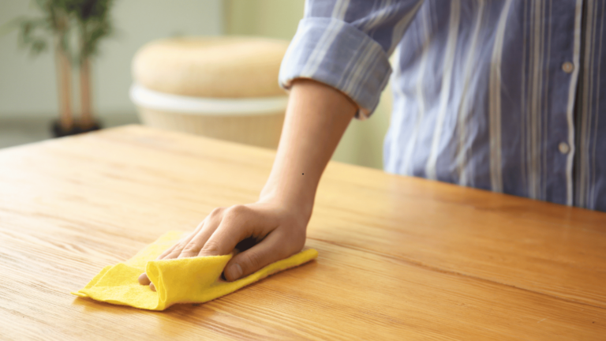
Tell me how long the beige ottoman at column 212, row 88 is, end to end. Round it. Say it as you would aloud. -> forty-one centimetres
I'd like the distance from the camera to the shirt cuff at column 338, row 61. Round it. Say it as you would aloud. -> eighty-one centimetres
how long the shirt cuff at column 338, row 61 is? Round it. Say it as you would aloud. -> eleven centimetres
